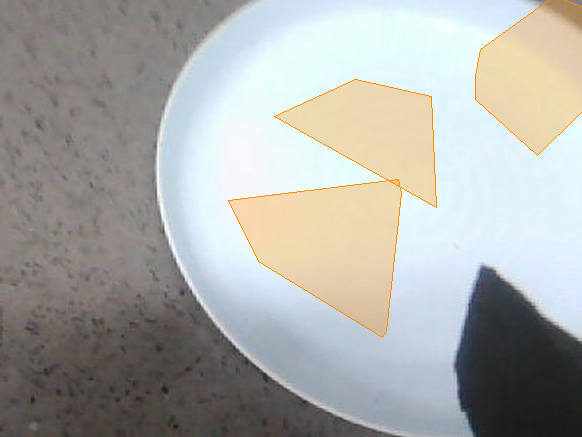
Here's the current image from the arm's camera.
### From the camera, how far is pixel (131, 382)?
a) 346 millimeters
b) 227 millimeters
b) 227 millimeters

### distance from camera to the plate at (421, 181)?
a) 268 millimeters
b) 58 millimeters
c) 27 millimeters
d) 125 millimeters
a) 268 millimeters

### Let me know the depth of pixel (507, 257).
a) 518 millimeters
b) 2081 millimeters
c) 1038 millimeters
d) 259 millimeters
d) 259 millimeters

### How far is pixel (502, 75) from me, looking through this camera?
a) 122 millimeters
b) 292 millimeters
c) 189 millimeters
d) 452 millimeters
b) 292 millimeters

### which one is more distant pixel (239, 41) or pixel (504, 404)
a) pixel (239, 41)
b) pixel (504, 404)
a) pixel (239, 41)

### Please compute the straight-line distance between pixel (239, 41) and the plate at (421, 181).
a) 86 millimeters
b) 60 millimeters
a) 86 millimeters

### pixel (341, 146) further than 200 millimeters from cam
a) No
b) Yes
b) Yes

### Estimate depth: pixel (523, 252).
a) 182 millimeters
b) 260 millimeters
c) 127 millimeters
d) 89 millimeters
b) 260 millimeters

